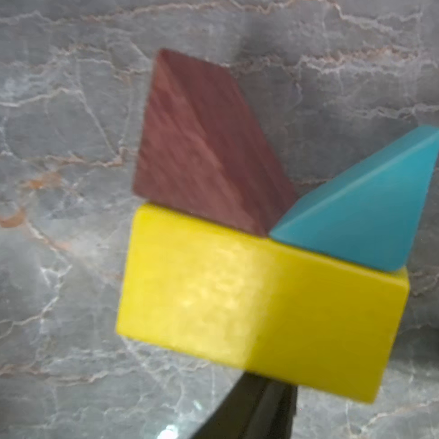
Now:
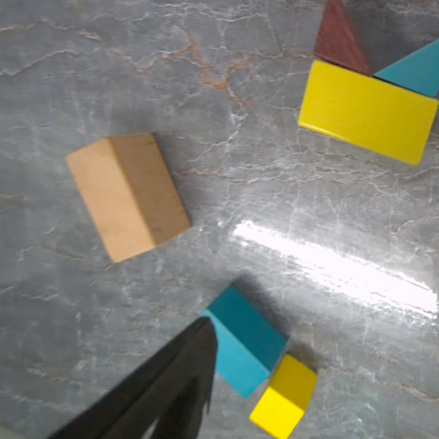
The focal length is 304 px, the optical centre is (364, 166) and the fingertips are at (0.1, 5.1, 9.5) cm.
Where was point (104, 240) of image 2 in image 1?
out of view
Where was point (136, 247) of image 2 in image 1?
out of view
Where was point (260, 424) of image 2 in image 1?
out of view
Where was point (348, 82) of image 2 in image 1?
[215, 250]
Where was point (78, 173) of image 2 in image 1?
out of view
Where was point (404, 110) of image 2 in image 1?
[344, 305]
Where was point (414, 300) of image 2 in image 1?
out of view
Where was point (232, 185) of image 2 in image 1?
[63, 388]
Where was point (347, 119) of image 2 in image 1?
[221, 327]
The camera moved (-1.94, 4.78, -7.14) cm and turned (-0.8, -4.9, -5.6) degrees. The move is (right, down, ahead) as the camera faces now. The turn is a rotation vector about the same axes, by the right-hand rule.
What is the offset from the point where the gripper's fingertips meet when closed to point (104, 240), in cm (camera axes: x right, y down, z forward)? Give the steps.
Match in image 1: out of view, so can't triangulate
Depth ≈ 16.6 cm
Right of the camera ≈ -14.3 cm
Down from the camera ≈ 3.8 cm
Offset = (right, down, depth) - fingertips = (-14.3, 3.8, 16.6) - (0.1, 5.1, 9.5) = (-14.4, -1.3, 7.1) cm
Would closing now pinch that exact spot? no
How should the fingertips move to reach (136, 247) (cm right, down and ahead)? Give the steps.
Match in image 1: out of view, so can't triangulate
Depth ≈ 16.4 cm
Right of the camera ≈ -12.4 cm
Down from the camera ≈ 4.1 cm
Offset = (right, down, depth) - fingertips = (-12.4, 4.1, 16.4) - (0.1, 5.1, 9.5) = (-12.5, -1.0, 6.9) cm
Would closing now pinch that exact spot? no
